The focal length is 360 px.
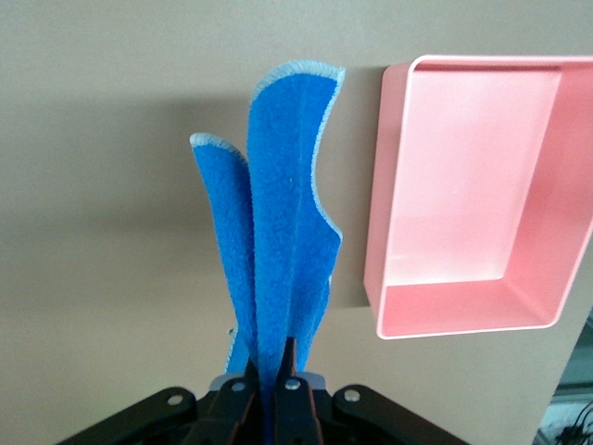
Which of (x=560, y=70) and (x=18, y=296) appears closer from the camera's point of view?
(x=560, y=70)

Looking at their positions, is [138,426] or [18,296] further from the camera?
[18,296]

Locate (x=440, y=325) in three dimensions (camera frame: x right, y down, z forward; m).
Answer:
(0.183, 0.131, 0.460)

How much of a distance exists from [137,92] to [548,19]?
0.466 meters

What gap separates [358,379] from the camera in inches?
24.04

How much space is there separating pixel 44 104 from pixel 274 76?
25.3cm

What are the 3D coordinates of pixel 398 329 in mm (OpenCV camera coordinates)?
(128, 134, 454)

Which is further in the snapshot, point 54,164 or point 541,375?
point 541,375

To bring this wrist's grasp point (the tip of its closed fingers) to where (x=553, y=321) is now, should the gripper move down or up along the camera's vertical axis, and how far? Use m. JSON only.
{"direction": "down", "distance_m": 0.066}

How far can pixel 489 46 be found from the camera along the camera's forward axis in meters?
0.406

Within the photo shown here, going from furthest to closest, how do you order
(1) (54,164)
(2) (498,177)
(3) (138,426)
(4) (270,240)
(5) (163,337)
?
(5) (163,337) > (2) (498,177) > (1) (54,164) > (4) (270,240) > (3) (138,426)

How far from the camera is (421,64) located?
38.8 cm

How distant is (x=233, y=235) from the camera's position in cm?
14.3

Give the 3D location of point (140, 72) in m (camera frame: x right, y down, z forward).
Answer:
(-0.170, -0.162, 0.382)

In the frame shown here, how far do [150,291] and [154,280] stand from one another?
0.020 m

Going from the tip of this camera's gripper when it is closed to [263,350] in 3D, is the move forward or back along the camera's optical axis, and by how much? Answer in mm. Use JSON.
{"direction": "back", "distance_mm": 25}

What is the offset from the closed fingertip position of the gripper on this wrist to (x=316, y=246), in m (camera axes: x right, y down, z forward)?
(0.020, -0.048, 0.030)

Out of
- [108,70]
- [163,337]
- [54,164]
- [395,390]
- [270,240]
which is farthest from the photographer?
[395,390]

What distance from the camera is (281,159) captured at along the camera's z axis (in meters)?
0.131

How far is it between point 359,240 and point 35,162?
1.335 feet

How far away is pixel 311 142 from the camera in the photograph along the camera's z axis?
5.82 inches

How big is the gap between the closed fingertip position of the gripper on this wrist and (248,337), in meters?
0.031

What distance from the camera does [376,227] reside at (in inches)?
17.36

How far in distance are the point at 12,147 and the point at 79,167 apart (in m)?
0.070

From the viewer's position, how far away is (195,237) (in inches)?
18.46

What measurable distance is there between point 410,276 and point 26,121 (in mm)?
521

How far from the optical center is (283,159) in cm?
13.2
